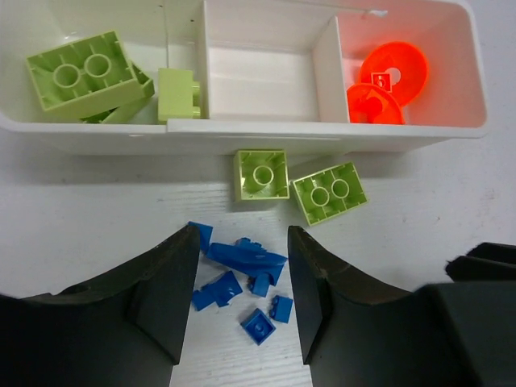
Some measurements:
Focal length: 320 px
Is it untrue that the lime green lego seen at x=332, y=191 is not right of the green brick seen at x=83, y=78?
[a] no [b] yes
[b] yes
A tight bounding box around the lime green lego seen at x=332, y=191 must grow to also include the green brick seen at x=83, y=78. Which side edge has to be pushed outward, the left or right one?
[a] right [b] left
[b] left
